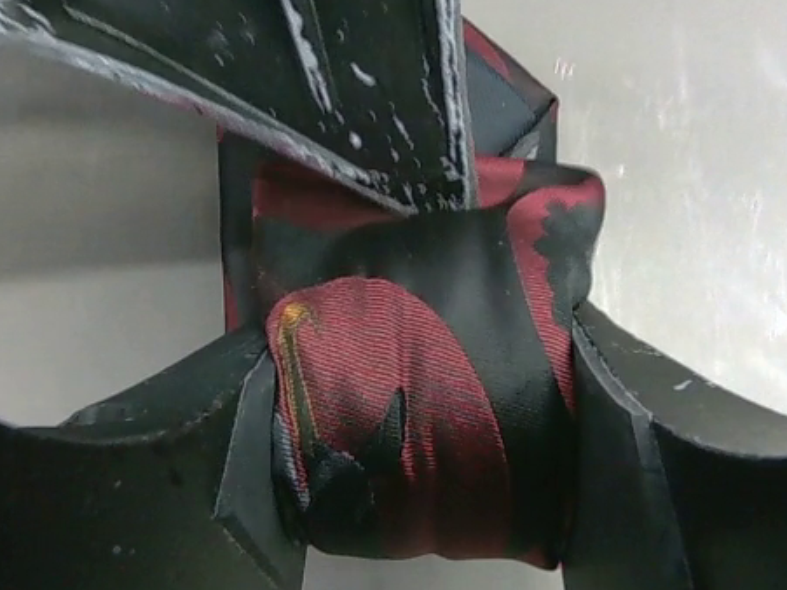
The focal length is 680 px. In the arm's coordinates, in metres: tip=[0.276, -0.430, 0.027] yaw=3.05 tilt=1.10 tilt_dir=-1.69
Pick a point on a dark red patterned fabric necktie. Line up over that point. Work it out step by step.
Dark red patterned fabric necktie: at (421, 329)
Going straight down, the gripper lands at: (432, 287)
Offset right in the picture ≈ -0.003 m
Offset up in the picture ≈ -0.011 m
Picture right, in the arm's axes = (cos(yaw), sin(yaw)) = (cos(3.05), sin(3.05)) = (-0.996, 0.091)
Picture up, in the arm's axes = (-sin(yaw), cos(yaw)) = (-0.091, -0.996)
Move = offset right · picture right + offset up · picture up = -0.003 · (-0.996, 0.091) + (-0.011) · (-0.091, -0.996) = (0.004, 0.011) m
New position = tip + move = (0.276, -0.430) + (0.004, 0.011) = (0.280, -0.419) m
Length of the move = √(0.004² + 0.011²) = 0.012 m
Lined up before moving (within 0.02 m)? 0.012 < 0.02, so yes
